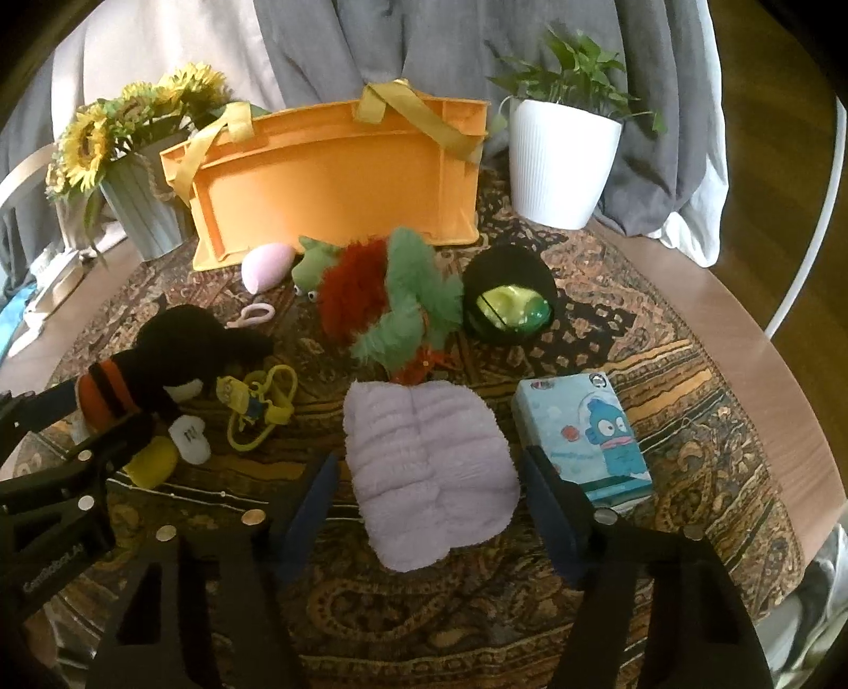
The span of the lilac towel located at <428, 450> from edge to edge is 0.054 m.
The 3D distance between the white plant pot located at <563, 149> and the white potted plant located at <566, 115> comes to 0.042 m.
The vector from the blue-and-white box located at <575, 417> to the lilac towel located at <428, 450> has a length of 0.074 m.
